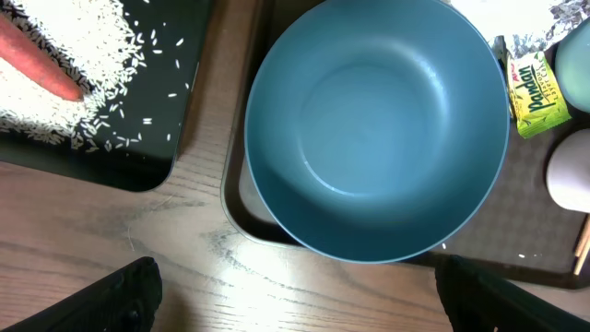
Prompt: Suppose the carrot gets flicked horizontally so it leaves the picture as soon as possible. Does it go left or right?
Response: left

Prompt: Moving the carrot which way, right or left, would make it more off-centre in the picture?
Response: left

